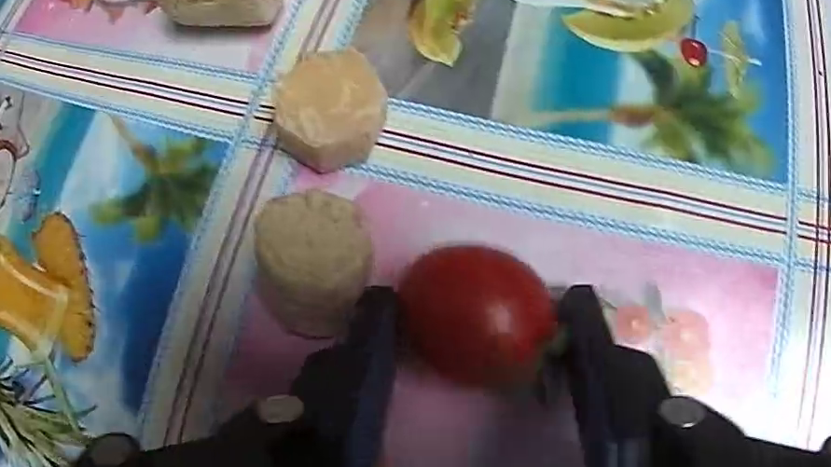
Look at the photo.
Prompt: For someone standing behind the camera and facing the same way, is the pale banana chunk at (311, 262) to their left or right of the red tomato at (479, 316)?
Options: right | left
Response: left

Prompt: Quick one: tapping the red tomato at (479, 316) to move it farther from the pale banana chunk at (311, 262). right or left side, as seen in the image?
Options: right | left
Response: left

